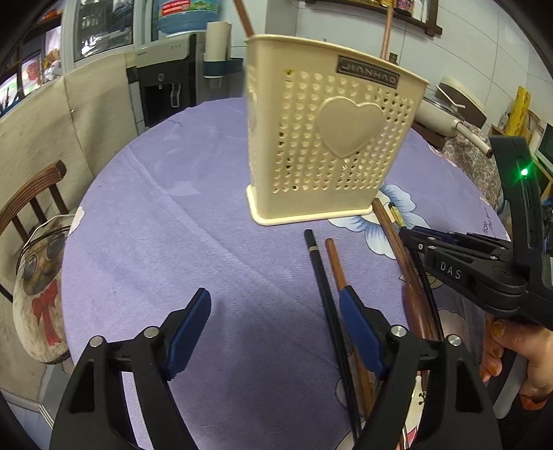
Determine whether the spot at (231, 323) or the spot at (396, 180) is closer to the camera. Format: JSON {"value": "spot at (231, 323)"}
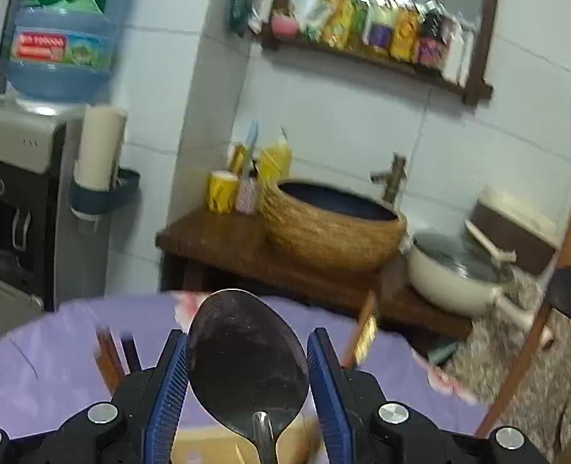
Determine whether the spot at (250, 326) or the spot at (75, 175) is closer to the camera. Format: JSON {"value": "spot at (250, 326)"}
